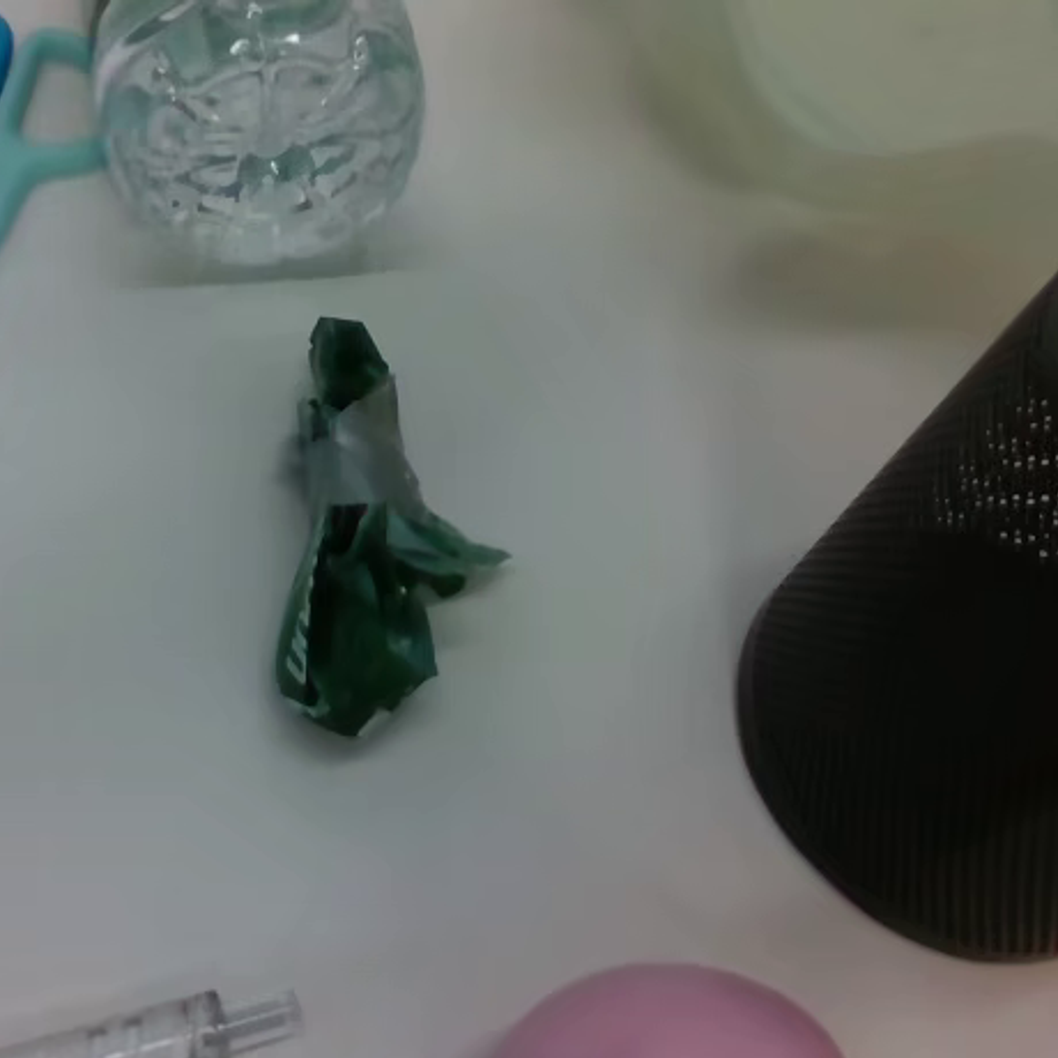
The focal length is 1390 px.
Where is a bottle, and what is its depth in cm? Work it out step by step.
Pixel: (263, 120)
Endpoints: (102, 132), (419, 132)
Span in the image = 419 - 102 = 317 px
Physical span ~ 5.7 cm
Distance from the camera = focal length * physical span / span in the image = 1390 * 5.7 / 317 = 25.0 cm
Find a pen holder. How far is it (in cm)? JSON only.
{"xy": [907, 656], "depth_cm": 19.6}
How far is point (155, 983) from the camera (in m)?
0.210
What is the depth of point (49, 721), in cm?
22.7
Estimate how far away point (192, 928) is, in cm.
21.4
